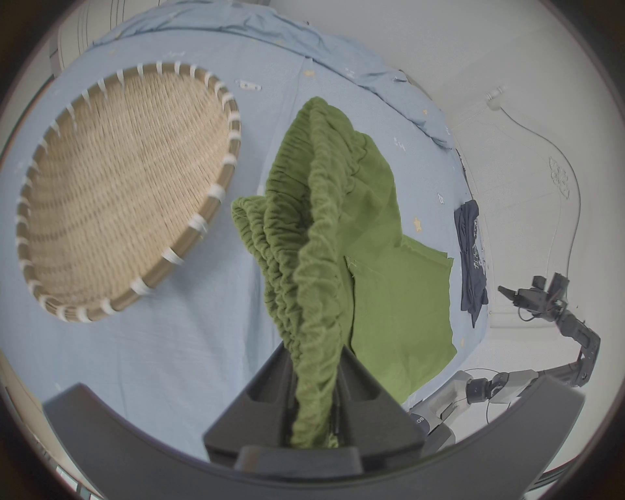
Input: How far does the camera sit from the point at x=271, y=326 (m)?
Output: about 0.178 meters
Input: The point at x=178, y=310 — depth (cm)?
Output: about 13.9 centimeters
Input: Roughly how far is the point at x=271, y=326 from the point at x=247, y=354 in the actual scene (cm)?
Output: about 4.2 centimeters
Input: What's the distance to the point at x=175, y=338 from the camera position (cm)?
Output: about 13.1 centimeters
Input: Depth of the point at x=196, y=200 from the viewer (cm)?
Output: about 15.5 centimeters
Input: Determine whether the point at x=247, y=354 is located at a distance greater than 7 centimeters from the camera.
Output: yep
